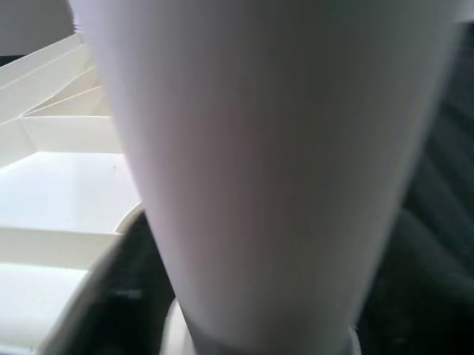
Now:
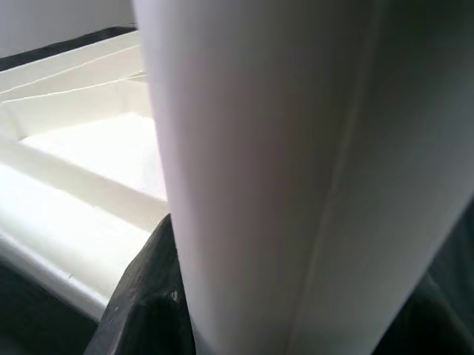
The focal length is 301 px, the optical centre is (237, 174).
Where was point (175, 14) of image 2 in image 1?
[146, 83]
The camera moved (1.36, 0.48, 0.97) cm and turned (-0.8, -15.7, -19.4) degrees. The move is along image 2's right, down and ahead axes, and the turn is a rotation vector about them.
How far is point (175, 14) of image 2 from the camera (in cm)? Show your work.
Same point in image 1: (146, 83)
Lens distortion: small
With the camera's turn undone = (146, 83) rotated by (0.8, 15.7, 19.4) degrees = (264, 70)
Disparity in x = 264 - 175 = 89 px
Pixels from centre = 264 - 237 = 27 px
Depth = (focal length * move right - pixels from centre * move ahead) / disparity = (301 * 1.36 - 27 * 0.97) / 89 = (409.36 - 26.19) / 89 = 383.17 / 89 = 4.3 cm
